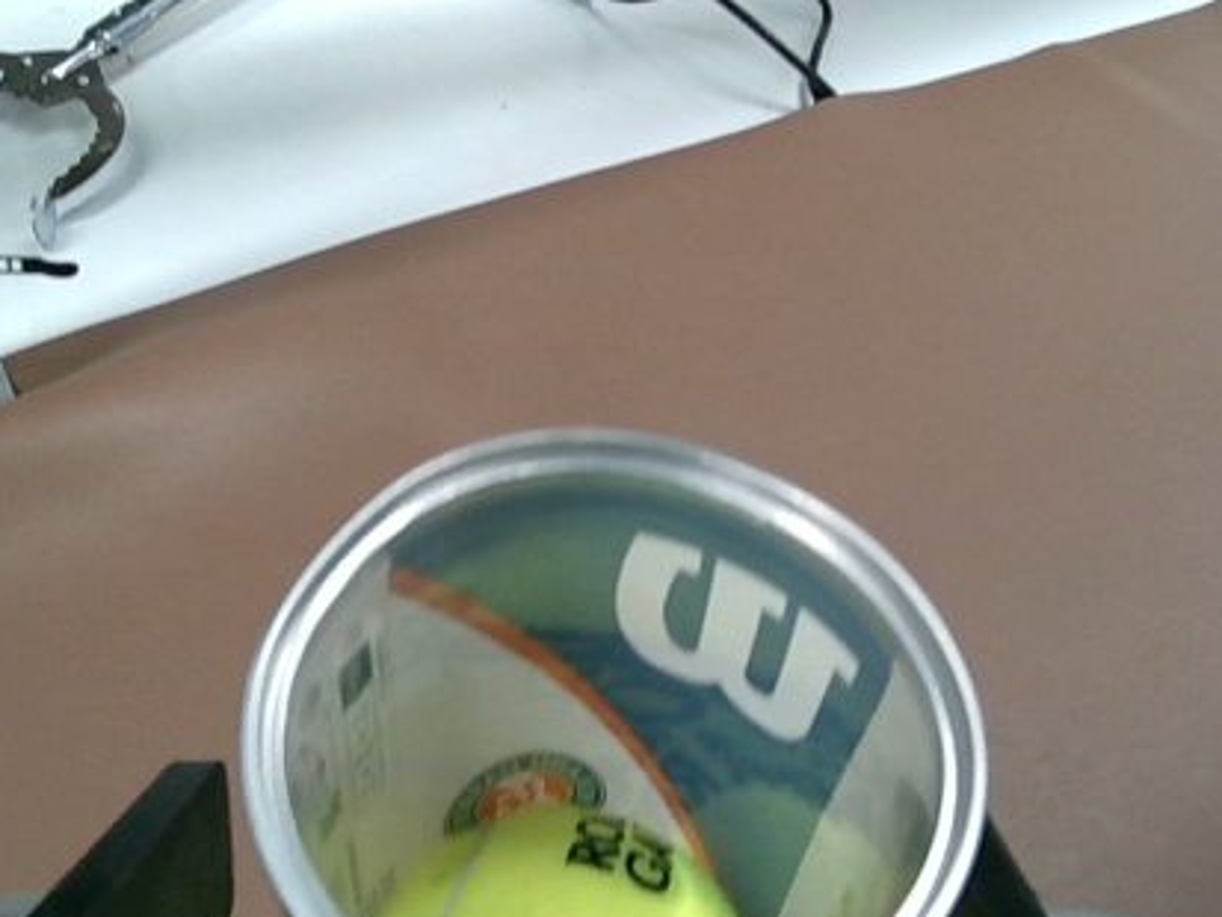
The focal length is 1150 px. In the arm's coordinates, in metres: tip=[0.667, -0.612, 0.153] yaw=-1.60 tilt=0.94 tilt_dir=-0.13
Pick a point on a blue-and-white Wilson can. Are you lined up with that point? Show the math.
Blue-and-white Wilson can: at (590, 616)
Where the gripper would land, going straight down: (569, 843)
Offset right in the picture ≈ 0.000 m
Offset up in the picture ≈ 0.020 m
Picture right, in the arm's axes = (cos(yaw), sin(yaw)) = (cos(-1.60), sin(-1.60)) = (-0.029, -1.000)
Picture up, in the arm's axes = (-sin(yaw), cos(yaw)) = (1.000, -0.029)
Move = offset right × picture right + offset up × picture up = 0.000 × (-0.029, -1.000) + 0.020 × (1.000, -0.029) = (0.020, -0.001) m
Goal = tip + move = (0.667, -0.612) + (0.020, -0.001) = (0.687, -0.613) m
Distance to move = √(0.020² + (-0.001)²) = 0.02002 m
Lined up (within 0.02 m)? 0.02002 ≥ 0.02, so no
